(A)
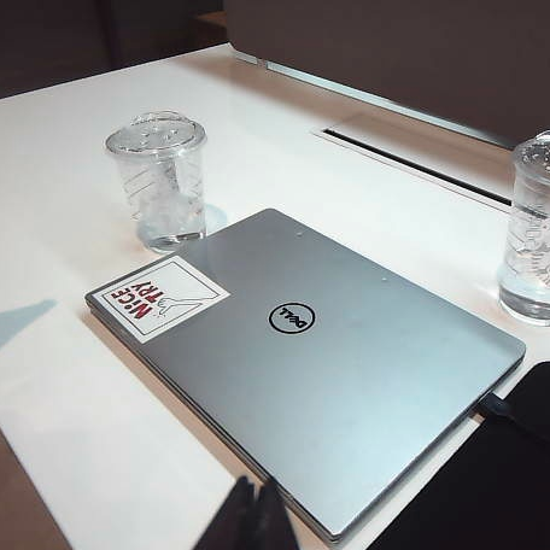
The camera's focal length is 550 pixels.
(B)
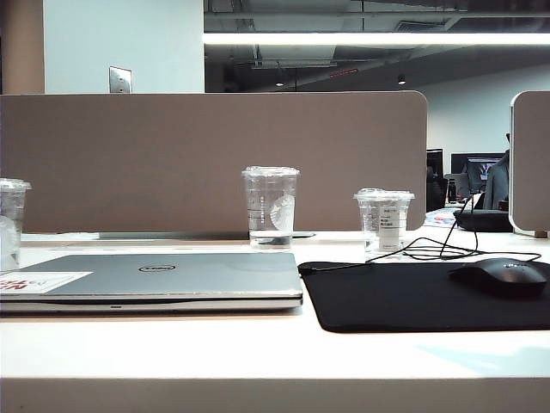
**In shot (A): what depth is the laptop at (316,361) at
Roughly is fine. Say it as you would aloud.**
forty-four centimetres

